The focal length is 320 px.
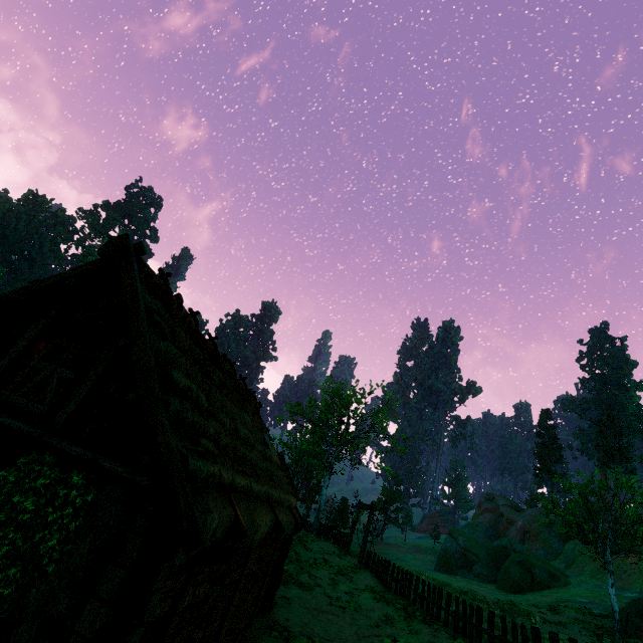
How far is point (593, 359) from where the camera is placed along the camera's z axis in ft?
228

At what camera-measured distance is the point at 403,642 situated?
12430 millimetres

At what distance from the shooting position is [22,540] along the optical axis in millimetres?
4691

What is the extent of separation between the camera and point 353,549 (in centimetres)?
4144

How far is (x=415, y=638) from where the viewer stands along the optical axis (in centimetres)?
1267

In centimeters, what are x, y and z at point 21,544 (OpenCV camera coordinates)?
(-436, 323, 467)

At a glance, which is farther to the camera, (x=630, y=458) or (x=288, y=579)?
(x=630, y=458)

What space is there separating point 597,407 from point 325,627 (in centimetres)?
7607

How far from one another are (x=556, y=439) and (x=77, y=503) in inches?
2653

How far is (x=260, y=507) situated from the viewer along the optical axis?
887 cm

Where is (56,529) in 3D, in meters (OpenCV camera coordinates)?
(-3.93, 3.10, 4.77)

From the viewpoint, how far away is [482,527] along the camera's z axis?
47.3 m

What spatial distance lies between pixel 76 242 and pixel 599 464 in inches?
3982

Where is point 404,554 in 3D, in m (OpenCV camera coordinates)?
(12.31, 34.54, 47.75)

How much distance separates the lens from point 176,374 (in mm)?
6504

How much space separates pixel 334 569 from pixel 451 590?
1143 centimetres

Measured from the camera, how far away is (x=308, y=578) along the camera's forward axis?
60.3 feet

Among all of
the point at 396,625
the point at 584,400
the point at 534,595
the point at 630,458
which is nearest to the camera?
the point at 396,625

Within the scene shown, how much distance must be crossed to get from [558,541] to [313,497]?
3466cm

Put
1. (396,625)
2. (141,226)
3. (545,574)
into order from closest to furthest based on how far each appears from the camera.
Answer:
(396,625)
(545,574)
(141,226)

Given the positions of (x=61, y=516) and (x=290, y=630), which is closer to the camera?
(x=61, y=516)

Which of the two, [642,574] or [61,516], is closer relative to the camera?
[61,516]

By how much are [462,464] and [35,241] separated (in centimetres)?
10675
